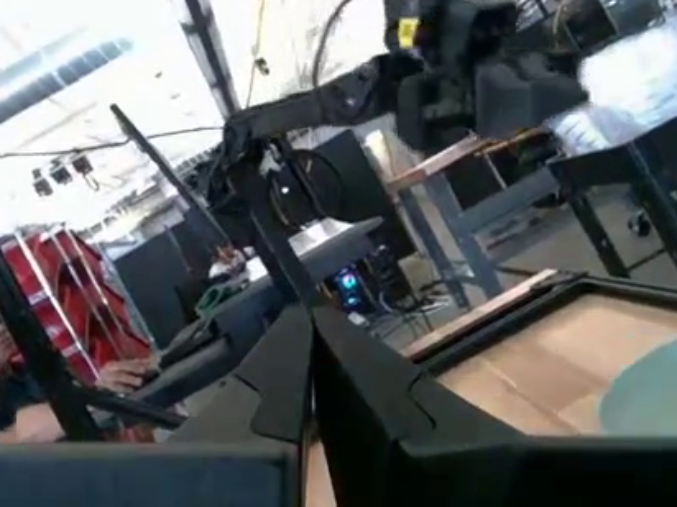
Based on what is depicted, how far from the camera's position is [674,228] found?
1.526m

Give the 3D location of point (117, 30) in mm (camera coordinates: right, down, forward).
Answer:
(-1625, -1649, 3691)

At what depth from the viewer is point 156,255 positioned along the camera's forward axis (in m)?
3.877

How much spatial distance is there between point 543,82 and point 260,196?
396 millimetres

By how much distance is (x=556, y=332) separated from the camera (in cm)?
74.2

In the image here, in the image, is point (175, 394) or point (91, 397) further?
point (175, 394)

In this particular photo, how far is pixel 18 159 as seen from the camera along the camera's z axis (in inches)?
152.01

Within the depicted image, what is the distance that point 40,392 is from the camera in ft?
2.401

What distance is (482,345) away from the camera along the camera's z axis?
2.616 feet

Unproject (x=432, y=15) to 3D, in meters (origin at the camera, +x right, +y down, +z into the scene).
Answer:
(0.087, -0.225, 0.512)

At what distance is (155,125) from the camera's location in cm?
423.7

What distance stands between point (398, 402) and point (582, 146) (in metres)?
1.901

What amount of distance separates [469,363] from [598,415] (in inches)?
10.63

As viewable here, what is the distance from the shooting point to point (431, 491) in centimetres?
5.2

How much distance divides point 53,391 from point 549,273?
80.4 cm

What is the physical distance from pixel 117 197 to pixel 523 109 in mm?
4054

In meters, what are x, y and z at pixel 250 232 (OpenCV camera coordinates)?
(-0.126, -0.030, 0.743)

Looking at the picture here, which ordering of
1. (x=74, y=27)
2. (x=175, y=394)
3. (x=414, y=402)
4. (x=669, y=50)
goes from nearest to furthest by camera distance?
(x=414, y=402), (x=175, y=394), (x=669, y=50), (x=74, y=27)

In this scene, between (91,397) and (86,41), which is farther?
(86,41)

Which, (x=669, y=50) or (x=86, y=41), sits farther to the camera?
(x=86, y=41)

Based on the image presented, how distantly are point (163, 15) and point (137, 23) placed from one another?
20.6cm

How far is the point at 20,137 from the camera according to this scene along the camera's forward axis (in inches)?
150.64

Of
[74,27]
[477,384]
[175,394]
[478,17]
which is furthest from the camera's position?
[74,27]
